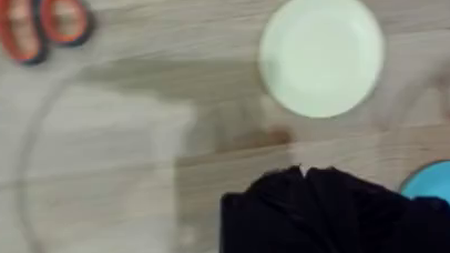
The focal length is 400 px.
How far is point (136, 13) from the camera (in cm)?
36.0
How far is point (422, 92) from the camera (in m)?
0.392
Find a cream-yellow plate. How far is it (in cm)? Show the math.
Pixel: (321, 44)
Edge pixels: (259, 53), (384, 53)
Size in pixels = 384 - 259 = 125 px
Physical size ≈ 11.9 cm
Distance from the camera = focal length · physical size / size in pixels = 400 · 11.9 / 125 = 38.1 cm
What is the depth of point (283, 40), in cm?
37.4
